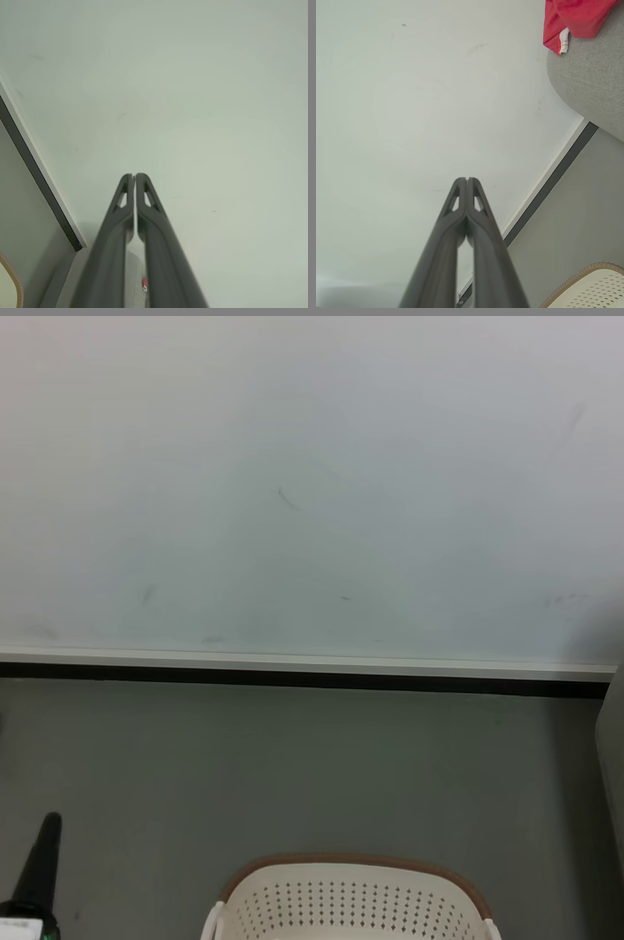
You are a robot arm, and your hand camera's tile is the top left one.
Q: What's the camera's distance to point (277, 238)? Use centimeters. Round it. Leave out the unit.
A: 80
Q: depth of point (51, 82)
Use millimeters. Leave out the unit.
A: 553
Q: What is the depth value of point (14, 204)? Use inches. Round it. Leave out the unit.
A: 23
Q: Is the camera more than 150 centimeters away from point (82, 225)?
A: No.
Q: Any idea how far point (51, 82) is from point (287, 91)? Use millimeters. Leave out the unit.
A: 617
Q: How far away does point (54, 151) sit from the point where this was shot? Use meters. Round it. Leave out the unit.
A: 0.65
